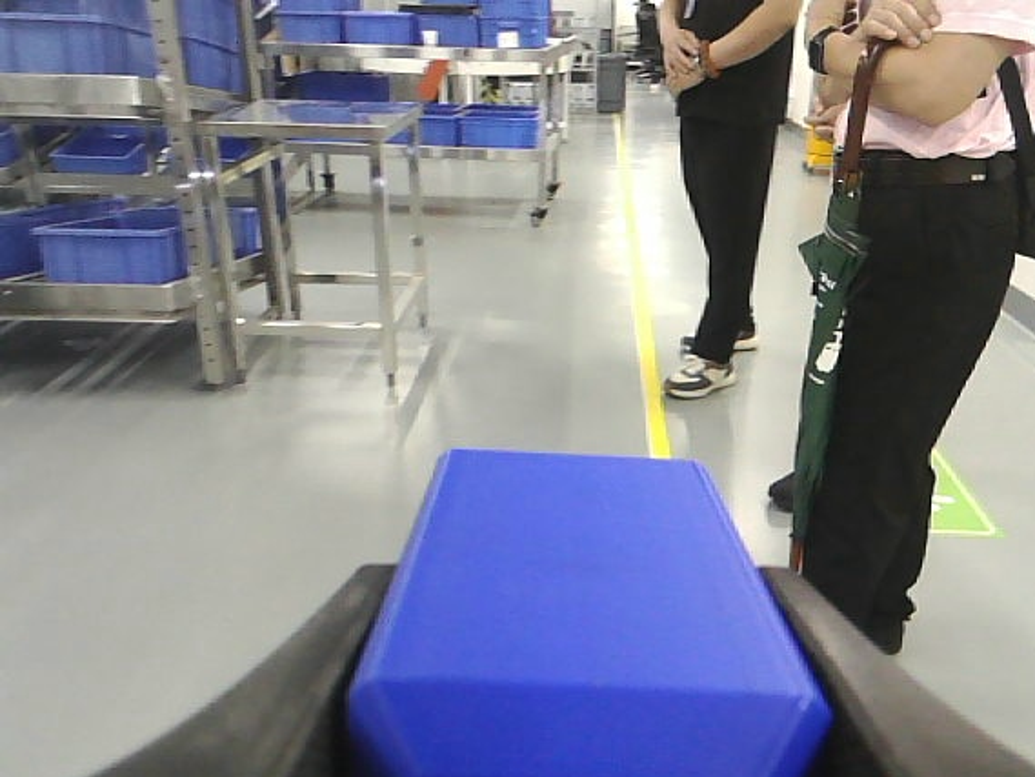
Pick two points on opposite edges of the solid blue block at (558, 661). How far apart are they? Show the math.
Physical size ≈ 4.3 cm
Endpoints: (361, 661), (804, 661)
Size in the image = 804 - 361 = 443 px
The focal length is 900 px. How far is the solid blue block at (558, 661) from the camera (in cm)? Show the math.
Depth = focal length * physical size / size in the image = 900 * 4.3 / 443 = 8.7 cm
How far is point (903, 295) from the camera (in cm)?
130.2
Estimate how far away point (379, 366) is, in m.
2.913
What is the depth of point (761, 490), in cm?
223.5
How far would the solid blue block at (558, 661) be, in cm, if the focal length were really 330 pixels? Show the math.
Depth = focal length * physical size / size in the image = 330 * 4.3 / 443 = 3.2 cm
